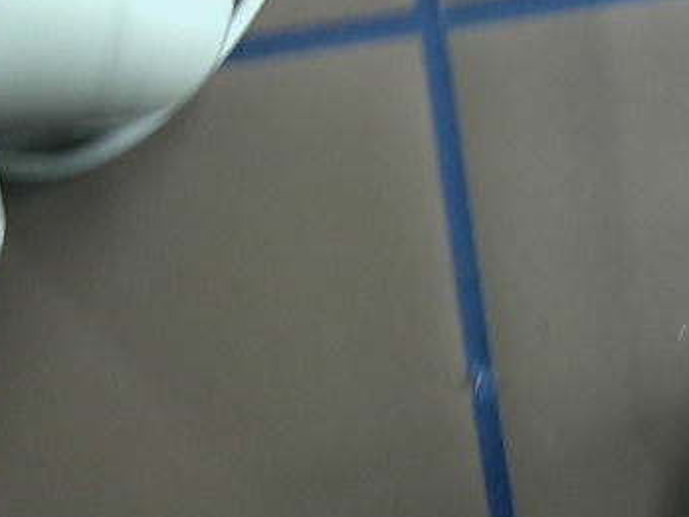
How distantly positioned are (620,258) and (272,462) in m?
0.155

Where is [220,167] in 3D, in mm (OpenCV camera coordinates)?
(-46, -34, 351)

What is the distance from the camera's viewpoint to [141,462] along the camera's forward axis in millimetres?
373

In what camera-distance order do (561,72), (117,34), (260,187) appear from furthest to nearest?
(260,187), (561,72), (117,34)

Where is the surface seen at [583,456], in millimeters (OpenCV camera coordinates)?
(91, 76, 346)

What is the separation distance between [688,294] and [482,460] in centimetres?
10.0

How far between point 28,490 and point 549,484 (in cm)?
20.3

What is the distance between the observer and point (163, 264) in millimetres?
360

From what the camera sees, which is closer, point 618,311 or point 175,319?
point 618,311

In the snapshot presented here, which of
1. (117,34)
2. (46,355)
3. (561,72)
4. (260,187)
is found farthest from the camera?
(46,355)

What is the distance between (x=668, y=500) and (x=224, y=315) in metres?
0.183

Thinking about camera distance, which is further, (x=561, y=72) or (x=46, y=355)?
(x=46, y=355)

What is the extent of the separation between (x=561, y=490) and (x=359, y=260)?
0.117 metres

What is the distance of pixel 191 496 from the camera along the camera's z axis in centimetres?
37.2

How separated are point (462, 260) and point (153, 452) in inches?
5.57

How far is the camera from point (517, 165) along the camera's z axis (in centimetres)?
33.4

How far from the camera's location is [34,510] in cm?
38.3

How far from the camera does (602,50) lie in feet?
1.060

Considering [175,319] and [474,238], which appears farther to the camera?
[175,319]

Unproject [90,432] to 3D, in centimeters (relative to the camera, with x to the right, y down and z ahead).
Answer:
(-9.7, 6.7, 37.4)

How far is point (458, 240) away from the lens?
341mm

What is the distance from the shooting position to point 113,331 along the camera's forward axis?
0.367 meters

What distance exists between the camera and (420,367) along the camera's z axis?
351 millimetres
